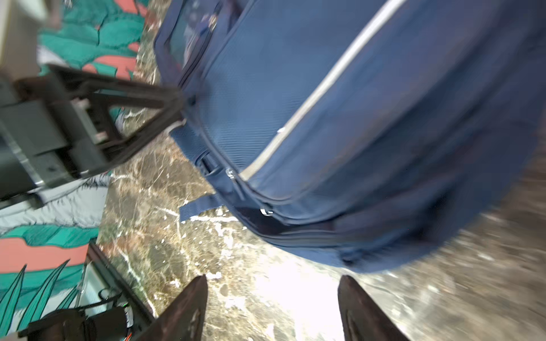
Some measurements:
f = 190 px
Is the bag seen at column 357, row 133 supposed to come closer to the camera or go farther from the camera to get to the strap seen at column 209, row 201?
Answer:
farther
is the bag seen at column 357, row 133 to the right of the robot's gripper? Return a boolean.
Answer:
true
Horizontal direction for moving the strap seen at column 209, row 201 to the bag seen at column 357, row 133? (left/right)
Answer:
right
quick one: in the image, would the strap seen at column 209, row 201 go down or up to get to the bag seen at column 357, row 133?
Answer:
up
